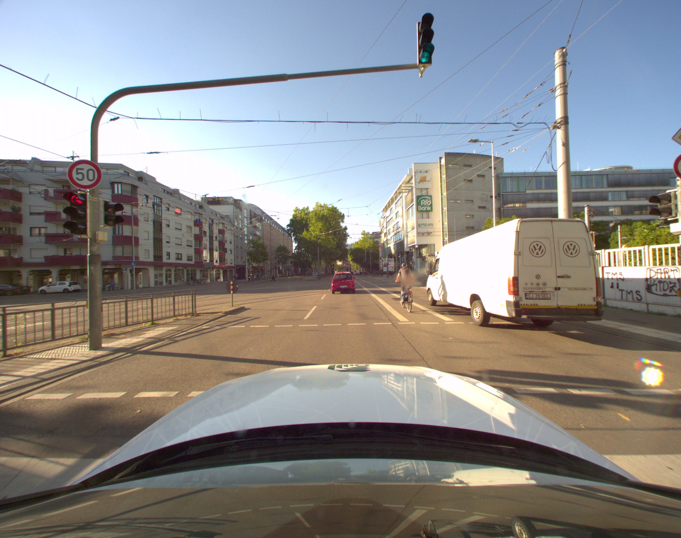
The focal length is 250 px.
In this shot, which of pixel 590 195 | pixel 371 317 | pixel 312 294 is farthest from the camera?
pixel 590 195

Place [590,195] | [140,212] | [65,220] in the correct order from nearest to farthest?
[65,220]
[140,212]
[590,195]

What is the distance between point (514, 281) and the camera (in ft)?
17.5

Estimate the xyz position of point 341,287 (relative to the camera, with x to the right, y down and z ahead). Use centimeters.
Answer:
(-26, 129, 1663)

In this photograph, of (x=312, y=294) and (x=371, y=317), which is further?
(x=312, y=294)

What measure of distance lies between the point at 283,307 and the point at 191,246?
49.2 meters

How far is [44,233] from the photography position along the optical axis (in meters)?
33.7

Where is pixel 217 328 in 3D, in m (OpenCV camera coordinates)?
(-3.43, 1.61, 6.83)

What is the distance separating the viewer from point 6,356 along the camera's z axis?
499cm

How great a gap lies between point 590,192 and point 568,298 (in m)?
70.4

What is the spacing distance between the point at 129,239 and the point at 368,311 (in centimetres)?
4014

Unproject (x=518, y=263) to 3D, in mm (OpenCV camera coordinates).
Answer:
(3589, -78, 5275)

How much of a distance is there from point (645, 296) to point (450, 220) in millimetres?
47794

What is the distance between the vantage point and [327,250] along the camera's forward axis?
5630 cm

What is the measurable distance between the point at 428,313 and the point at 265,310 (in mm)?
5941

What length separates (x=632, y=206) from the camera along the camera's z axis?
54669mm

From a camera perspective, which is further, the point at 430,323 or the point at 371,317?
the point at 371,317

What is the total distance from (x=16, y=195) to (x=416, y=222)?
6296 cm

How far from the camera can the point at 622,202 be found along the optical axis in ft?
180

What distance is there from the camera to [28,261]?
3315 centimetres

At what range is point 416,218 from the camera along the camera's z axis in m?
57.4

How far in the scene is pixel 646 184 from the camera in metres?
54.9

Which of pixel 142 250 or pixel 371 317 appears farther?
pixel 142 250
